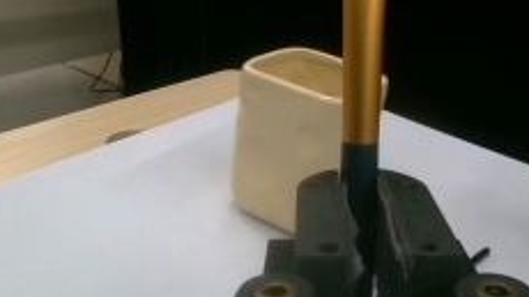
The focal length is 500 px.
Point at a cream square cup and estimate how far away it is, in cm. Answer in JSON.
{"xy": [288, 118], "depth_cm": 31.1}
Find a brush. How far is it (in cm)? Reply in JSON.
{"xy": [359, 157], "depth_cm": 8.8}
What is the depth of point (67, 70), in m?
2.07
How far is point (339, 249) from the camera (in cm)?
6.9
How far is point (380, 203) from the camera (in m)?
0.09
